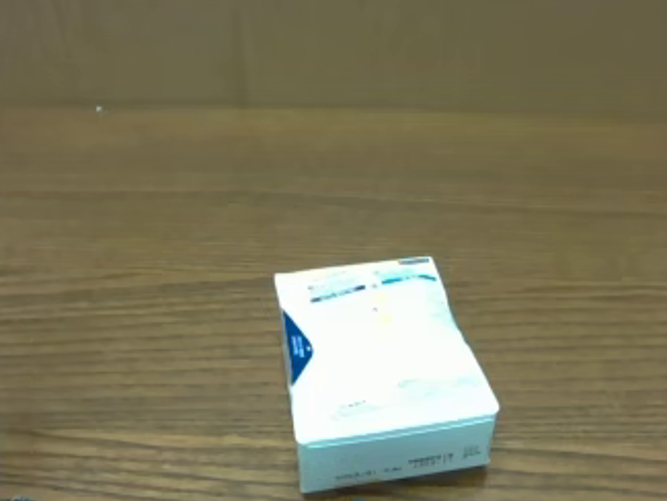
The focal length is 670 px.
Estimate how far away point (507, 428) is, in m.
0.30
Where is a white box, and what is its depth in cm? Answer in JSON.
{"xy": [393, 401], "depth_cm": 26.1}
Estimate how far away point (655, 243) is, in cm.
42.4
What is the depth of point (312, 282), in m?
0.32
